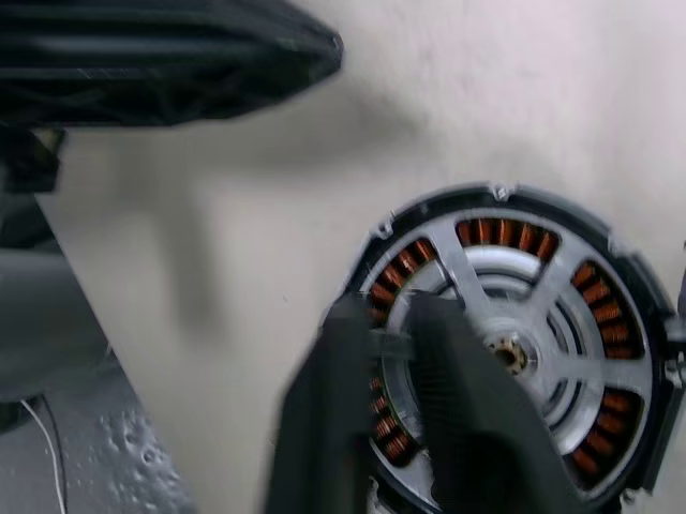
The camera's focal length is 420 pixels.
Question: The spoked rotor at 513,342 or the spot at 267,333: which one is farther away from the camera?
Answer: spot at 267,333

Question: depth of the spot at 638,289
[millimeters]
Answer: 91

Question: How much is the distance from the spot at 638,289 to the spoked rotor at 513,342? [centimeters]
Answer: 2.9

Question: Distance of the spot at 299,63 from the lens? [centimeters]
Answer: 9.0

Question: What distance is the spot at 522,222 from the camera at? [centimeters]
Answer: 9.7

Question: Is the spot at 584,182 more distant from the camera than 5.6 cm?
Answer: Yes.

